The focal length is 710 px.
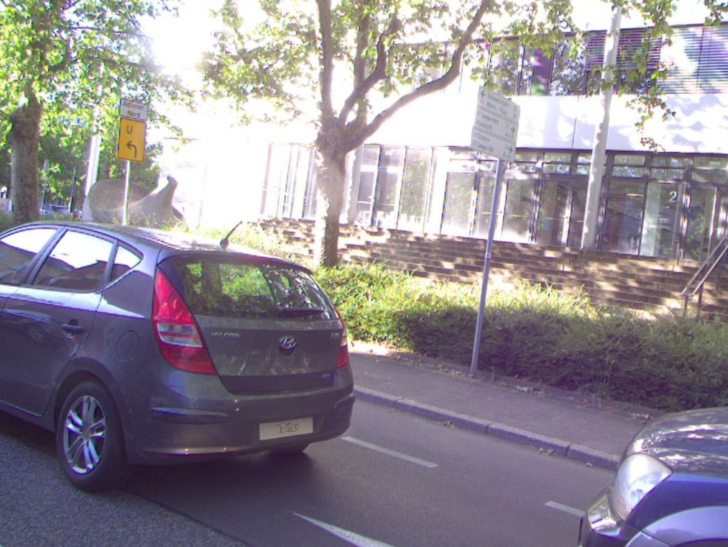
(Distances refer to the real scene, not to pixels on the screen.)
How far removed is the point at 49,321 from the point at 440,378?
5332 mm

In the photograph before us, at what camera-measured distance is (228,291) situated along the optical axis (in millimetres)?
4507

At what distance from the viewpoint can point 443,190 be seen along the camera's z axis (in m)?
26.6

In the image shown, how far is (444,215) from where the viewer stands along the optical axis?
25.7 metres

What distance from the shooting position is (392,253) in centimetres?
1993

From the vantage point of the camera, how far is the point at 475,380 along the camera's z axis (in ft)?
29.8

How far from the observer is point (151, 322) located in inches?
164

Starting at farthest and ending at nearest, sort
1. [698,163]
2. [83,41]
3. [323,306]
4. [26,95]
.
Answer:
[698,163], [83,41], [26,95], [323,306]

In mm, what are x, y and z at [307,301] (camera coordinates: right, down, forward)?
(-372, 185, 5097)

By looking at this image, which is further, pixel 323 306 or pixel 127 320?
pixel 323 306

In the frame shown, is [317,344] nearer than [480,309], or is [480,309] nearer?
[317,344]

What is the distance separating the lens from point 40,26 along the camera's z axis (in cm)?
1788

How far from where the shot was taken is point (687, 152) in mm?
19762

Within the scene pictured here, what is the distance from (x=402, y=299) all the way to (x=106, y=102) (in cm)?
1755

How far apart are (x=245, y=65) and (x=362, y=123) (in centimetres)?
244

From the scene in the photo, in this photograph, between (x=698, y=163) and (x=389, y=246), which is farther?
(x=698, y=163)

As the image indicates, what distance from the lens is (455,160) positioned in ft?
84.7

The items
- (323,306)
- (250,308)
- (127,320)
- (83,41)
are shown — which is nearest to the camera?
(127,320)

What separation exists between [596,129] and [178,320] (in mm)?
15595

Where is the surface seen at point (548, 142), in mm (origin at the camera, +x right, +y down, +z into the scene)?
(6101, -4170, 22744)

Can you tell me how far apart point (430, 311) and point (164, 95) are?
13866 mm

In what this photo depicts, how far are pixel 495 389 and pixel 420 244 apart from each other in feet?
38.5

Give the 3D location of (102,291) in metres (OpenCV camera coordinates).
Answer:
(-1.62, 0.11, 4.79)
